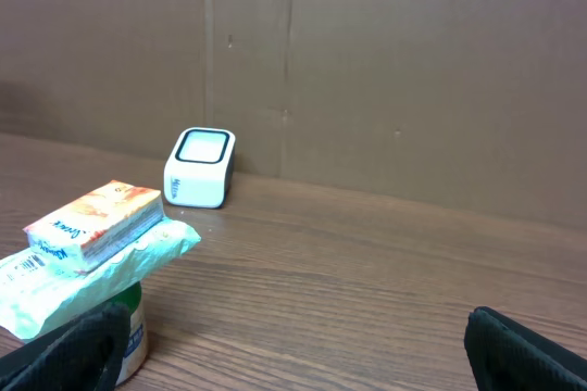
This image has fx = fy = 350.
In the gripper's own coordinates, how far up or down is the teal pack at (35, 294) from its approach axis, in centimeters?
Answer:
down by 7
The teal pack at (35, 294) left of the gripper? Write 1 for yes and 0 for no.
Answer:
1
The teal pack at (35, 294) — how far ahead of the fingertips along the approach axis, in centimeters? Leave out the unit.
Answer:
9
